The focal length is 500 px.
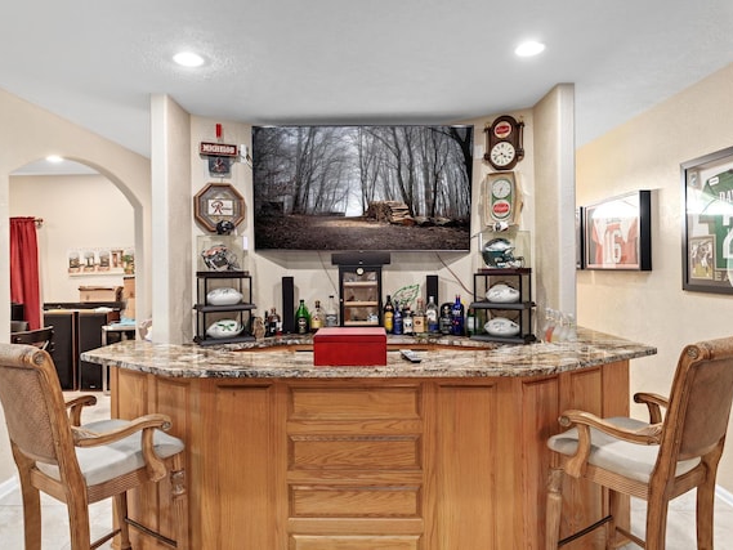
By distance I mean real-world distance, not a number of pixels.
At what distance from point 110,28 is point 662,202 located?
3.81 m

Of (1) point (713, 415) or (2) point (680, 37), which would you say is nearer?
(1) point (713, 415)

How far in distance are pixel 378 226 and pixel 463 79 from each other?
4.30 ft

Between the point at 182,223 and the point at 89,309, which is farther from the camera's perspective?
the point at 89,309

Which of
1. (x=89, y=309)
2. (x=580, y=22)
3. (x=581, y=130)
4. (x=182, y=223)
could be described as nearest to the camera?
(x=580, y=22)

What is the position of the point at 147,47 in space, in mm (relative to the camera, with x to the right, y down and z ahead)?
(-1172, -1219, 2634)

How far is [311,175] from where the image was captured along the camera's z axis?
13.0ft

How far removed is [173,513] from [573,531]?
186 centimetres

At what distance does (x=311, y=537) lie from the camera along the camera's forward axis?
85.2 inches

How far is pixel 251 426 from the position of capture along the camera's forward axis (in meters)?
2.15

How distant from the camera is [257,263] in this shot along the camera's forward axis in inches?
164

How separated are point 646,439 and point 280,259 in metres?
3.07

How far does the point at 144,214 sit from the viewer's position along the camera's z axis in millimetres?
5206

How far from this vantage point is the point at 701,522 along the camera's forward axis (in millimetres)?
2087

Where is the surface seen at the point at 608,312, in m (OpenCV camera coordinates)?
(2.21, 0.34, 4.58)

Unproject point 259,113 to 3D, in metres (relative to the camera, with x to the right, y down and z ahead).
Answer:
(-0.82, -1.23, 3.79)

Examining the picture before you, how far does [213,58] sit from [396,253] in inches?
81.4

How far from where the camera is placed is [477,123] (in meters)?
4.01

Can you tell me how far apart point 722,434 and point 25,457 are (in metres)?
2.78

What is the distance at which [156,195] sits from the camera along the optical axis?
11.1ft

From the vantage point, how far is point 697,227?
3.36m

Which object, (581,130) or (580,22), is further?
(581,130)

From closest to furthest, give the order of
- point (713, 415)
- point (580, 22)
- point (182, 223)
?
point (713, 415)
point (580, 22)
point (182, 223)
